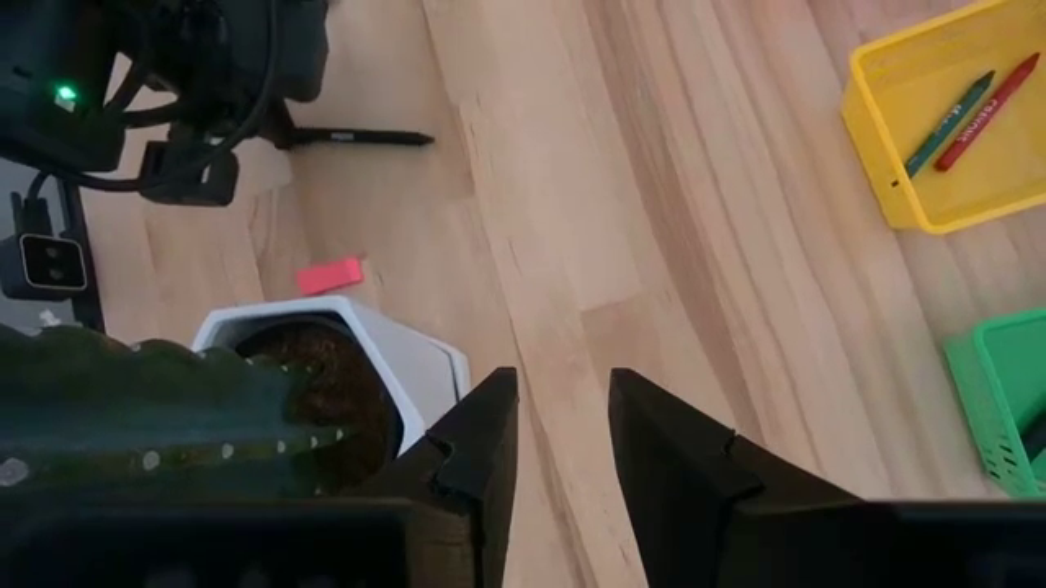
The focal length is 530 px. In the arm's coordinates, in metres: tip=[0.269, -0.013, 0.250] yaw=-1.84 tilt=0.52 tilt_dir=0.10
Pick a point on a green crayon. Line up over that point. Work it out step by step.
Green crayon: at (983, 84)
Spot straight below the gripper: (611, 369)
Error right in the image: about 0.232 m
Error up in the image: about 0.177 m
Image right, in the arm's axes = (cos(yaw), sin(yaw)) = (cos(-1.84), sin(-1.84)) = (-0.266, -0.964)
Image up, in the arm's axes = (-sin(yaw), cos(yaw)) = (0.964, -0.266)
Move = error right * image right + error up * image up = 0.232 * (-0.266, -0.964) + 0.177 * (0.964, -0.266) = (0.109, -0.271) m
Goal = tip + move = (0.269, -0.013) + (0.109, -0.271) = (0.378, -0.284) m
Length of the move = sqrt(0.109^2 + (-0.271)^2) = 0.292 m
Lined up before moving (within 0.02 m)? 0.292 >= 0.02, so no
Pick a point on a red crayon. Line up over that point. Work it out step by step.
Red crayon: at (1022, 72)
Spot straight below the gripper: (611, 369)
Error right in the image: about 0.253 m
Error up in the image: about 0.183 m
Image right, in the arm's axes = (cos(yaw), sin(yaw)) = (cos(-1.84), sin(-1.84)) = (-0.266, -0.964)
Image up, in the arm's axes = (-sin(yaw), cos(yaw)) = (0.964, -0.266)
Move = error right * image right + error up * image up = 0.253 * (-0.266, -0.964) + 0.183 * (0.964, -0.266) = (0.109, -0.293) m
Goal = tip + move = (0.269, -0.013) + (0.109, -0.293) = (0.378, -0.306) m
Length of the move = sqrt(0.109^2 + (-0.293)^2) = 0.313 m
Lined up before moving (within 0.02 m)? 0.313 >= 0.02, so no
